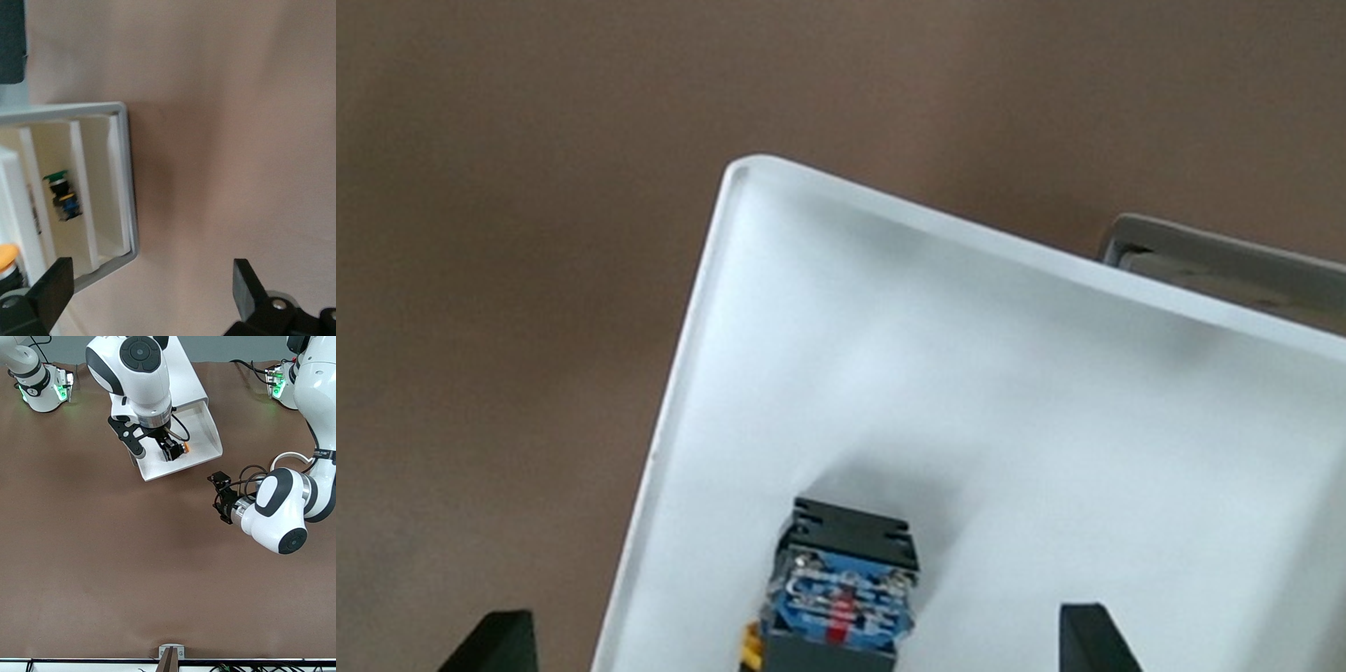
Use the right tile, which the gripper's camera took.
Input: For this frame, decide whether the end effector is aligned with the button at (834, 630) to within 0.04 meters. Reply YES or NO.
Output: YES
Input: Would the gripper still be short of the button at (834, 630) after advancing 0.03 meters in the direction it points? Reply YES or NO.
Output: YES
